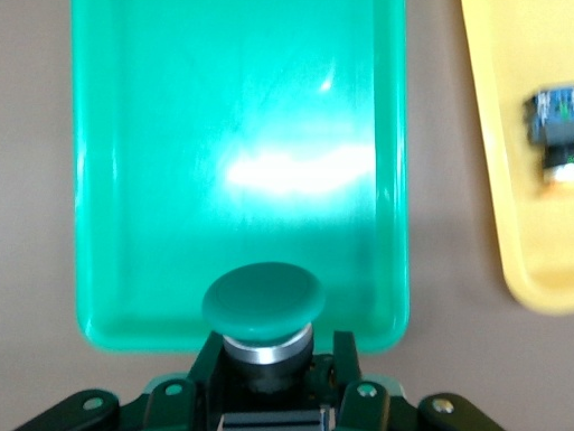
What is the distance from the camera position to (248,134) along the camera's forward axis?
346 mm

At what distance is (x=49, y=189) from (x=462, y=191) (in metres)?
0.33

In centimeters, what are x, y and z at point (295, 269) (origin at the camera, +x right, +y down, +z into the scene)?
(0.3, 1.8, 15.0)

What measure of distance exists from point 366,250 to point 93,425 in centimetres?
25.8

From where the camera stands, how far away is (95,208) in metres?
0.34

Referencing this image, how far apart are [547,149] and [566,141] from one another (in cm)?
1.4

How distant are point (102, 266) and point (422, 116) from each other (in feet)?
0.91

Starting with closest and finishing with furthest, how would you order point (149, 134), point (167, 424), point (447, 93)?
point (167, 424) → point (447, 93) → point (149, 134)

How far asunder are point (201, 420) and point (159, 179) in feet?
0.85

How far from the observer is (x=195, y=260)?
354 millimetres

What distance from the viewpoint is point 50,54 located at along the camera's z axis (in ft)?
1.19

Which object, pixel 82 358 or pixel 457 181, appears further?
pixel 82 358

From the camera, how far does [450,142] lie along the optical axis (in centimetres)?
33.1

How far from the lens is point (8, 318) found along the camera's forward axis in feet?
1.22

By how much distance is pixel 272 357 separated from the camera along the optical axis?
0.417 feet

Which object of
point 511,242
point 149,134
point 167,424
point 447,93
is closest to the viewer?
point 167,424

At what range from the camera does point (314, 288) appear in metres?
0.14

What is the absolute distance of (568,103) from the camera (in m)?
0.30

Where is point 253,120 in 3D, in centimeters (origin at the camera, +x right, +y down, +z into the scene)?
(-2.7, -7.6, 34.6)

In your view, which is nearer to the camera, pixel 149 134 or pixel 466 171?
pixel 466 171

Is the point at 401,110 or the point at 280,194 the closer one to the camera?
the point at 401,110

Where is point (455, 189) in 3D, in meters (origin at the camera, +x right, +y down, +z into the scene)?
(0.133, -0.020, 0.332)

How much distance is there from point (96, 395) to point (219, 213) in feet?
0.79
